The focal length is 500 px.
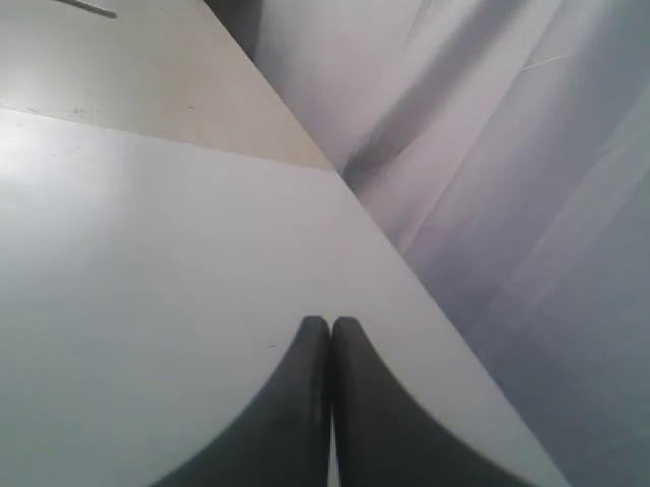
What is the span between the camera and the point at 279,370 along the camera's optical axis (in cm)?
9.0

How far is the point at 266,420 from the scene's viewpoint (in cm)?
7.6

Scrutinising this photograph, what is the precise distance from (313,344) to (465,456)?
4.2 centimetres

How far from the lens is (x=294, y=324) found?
1.775 feet

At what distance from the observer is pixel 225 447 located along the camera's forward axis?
0.227ft

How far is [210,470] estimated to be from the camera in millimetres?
63

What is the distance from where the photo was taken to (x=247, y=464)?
0.064m

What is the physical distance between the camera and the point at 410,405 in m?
0.080

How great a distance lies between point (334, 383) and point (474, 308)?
75.8 centimetres

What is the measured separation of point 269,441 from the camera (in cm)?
7.0

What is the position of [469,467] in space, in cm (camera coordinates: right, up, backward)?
(1.8, -3.0, -6.2)

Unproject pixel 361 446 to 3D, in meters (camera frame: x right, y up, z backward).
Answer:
(0.005, -0.031, -0.069)

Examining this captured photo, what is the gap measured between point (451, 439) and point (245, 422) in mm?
30

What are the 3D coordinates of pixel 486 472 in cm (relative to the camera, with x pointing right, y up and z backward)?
(2.0, -3.0, -6.1)

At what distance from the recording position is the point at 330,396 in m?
0.102
